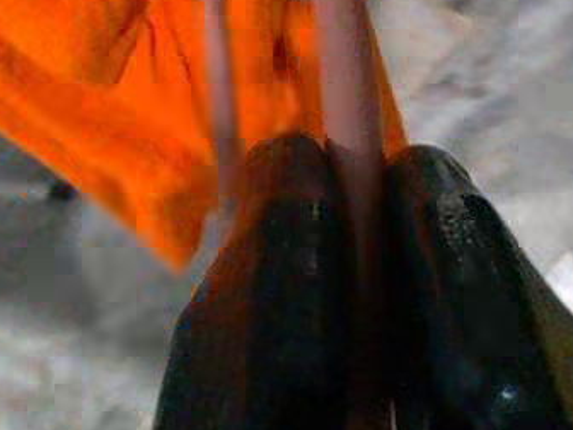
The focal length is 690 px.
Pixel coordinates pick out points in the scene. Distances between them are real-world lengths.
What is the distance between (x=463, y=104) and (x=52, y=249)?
611mm

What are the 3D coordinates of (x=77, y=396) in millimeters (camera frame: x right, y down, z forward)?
(-261, 226, 886)

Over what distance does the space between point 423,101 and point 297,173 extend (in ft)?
2.891

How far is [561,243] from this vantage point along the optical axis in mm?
799

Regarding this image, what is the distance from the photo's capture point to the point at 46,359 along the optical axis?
92.2 cm

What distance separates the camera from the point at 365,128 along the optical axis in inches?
3.41

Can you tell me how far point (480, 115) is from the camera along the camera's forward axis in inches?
35.16

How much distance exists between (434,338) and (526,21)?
0.975m

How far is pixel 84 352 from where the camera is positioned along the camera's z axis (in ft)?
2.984

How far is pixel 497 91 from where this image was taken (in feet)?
2.963

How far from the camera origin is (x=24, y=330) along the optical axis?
0.950m

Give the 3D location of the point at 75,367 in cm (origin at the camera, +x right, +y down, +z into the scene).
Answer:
(-27.0, 19.4, 90.4)

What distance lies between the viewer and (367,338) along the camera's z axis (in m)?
0.074

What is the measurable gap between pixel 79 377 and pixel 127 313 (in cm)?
9.8

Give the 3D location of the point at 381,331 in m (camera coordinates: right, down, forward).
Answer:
(0.010, 0.012, 0.075)

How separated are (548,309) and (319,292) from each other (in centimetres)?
2.1

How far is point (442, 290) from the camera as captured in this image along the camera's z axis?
0.064m
